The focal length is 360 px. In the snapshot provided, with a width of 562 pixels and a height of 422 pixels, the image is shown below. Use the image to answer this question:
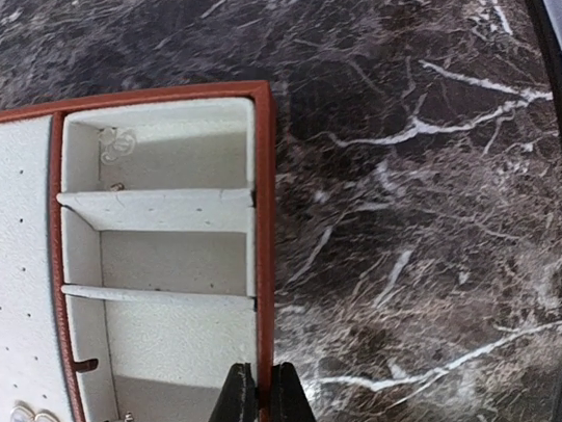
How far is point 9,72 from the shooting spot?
227mm

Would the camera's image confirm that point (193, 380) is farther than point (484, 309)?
No

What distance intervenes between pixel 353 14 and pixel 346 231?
149mm

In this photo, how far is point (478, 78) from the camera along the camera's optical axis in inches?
8.48

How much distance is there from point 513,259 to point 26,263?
272 millimetres

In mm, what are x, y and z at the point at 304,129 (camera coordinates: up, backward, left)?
(51, -219, -15)

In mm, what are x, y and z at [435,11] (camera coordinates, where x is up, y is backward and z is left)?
(144, -216, -116)

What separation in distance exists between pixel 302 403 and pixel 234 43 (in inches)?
8.62

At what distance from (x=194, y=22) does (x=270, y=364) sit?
8.94 inches

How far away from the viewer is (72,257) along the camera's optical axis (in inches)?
3.48

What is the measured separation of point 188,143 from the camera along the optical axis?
0.093 meters

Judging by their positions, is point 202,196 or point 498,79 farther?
point 498,79

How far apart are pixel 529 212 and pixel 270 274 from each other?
22.2 cm

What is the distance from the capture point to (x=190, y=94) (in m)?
0.083

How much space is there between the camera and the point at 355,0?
0.219 m

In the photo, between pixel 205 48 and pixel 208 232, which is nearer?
pixel 208 232

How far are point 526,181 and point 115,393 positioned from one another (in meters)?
0.269

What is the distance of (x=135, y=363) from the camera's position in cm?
9.8

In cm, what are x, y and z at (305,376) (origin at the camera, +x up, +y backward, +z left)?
(-10.9, -21.8, -1.7)

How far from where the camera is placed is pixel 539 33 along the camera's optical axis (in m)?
0.214

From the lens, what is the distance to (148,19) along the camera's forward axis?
223 mm
